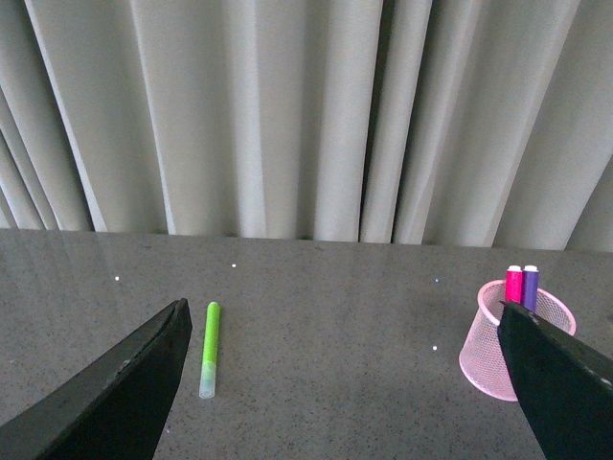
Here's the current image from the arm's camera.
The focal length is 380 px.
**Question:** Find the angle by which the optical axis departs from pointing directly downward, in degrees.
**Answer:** 60

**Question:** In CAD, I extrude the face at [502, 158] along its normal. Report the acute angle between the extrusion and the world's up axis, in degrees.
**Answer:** 86

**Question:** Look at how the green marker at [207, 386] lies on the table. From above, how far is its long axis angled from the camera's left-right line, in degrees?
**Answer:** 82

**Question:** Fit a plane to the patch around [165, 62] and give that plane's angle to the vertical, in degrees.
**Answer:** 5

